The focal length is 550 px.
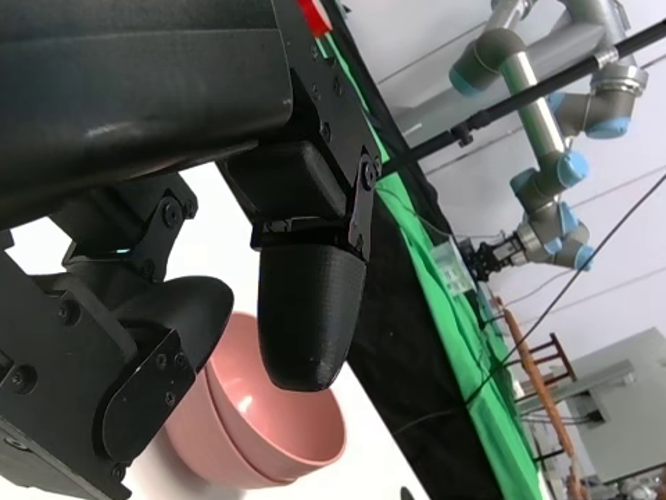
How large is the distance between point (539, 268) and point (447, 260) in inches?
45.47

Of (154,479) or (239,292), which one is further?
(239,292)

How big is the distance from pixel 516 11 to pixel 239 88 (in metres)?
1.901

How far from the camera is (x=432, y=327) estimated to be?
41.84 inches

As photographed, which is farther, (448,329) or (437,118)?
(437,118)

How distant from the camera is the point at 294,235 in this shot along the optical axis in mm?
136

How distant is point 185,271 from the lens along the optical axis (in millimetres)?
451

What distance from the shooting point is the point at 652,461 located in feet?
4.510

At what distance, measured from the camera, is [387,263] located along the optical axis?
1.053 meters

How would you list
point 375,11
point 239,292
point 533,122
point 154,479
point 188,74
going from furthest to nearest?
point 375,11 → point 533,122 → point 239,292 → point 154,479 → point 188,74

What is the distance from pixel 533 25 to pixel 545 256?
972 mm

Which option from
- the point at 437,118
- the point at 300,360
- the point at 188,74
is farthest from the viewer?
the point at 437,118

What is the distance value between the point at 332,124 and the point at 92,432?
7.7cm

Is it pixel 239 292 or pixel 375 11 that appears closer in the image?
pixel 239 292

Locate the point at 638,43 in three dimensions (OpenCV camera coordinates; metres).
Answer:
(0.509, -0.343, 0.948)

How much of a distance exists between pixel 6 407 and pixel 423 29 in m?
2.341

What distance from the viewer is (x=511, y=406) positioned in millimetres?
1360

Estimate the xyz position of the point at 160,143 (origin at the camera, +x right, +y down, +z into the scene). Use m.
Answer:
(-0.023, -0.014, 0.072)

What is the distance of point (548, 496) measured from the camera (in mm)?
1475

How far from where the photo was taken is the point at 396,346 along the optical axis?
3.534 feet

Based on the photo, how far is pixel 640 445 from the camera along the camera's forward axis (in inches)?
56.56

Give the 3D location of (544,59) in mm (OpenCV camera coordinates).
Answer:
(681, -616, 1825)

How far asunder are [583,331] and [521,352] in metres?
1.111
